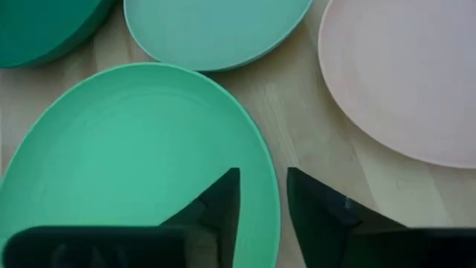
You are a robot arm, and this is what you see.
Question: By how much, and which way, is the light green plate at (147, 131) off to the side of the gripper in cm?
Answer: 9.6 cm to the left

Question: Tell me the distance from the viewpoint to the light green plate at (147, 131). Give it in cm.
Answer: approx. 22.6 cm

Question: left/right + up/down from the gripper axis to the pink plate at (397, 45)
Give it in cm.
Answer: 12.3 cm to the right / 5.7 cm up

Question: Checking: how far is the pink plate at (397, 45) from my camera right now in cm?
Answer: approx. 20.0 cm

